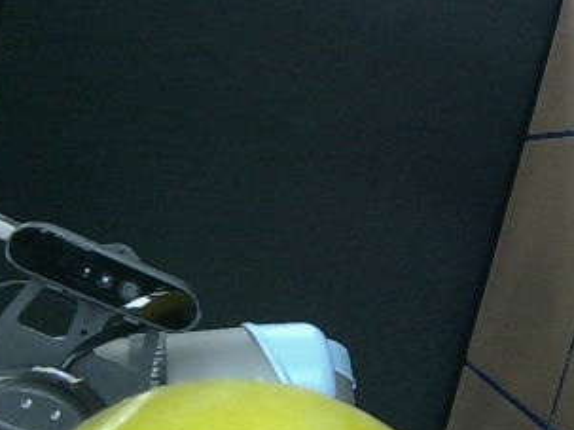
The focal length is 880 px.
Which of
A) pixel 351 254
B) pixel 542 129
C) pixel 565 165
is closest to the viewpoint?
pixel 565 165

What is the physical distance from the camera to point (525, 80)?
4.885ft

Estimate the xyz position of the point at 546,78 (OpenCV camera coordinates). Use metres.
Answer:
(0.439, -0.232, 1.451)

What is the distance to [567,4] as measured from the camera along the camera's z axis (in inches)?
56.99

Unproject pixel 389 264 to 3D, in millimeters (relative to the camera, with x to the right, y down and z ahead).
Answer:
(176, 85, 1498)

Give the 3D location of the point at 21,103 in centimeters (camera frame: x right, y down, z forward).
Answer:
(-41.3, -17.5, 145.0)

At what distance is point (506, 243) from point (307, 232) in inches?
13.25

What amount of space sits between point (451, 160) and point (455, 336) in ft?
1.01

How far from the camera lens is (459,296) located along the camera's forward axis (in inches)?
59.24

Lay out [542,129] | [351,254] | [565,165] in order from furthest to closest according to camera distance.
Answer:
[351,254], [542,129], [565,165]

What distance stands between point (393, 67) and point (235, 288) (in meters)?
0.46

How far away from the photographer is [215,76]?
1.47 meters

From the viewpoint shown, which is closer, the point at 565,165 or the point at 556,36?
the point at 565,165

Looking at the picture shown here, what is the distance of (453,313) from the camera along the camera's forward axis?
1506 millimetres

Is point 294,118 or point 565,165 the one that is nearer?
point 565,165

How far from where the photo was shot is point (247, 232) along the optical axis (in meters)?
1.49

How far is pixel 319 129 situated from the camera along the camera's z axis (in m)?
1.48

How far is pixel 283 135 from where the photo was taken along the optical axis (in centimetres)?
147.8

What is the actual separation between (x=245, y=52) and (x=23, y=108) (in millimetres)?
359

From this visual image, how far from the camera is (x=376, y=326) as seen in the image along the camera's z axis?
4.933ft

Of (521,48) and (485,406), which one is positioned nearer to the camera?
(485,406)

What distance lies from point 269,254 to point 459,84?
43.5 cm

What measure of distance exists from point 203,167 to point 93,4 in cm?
30.6
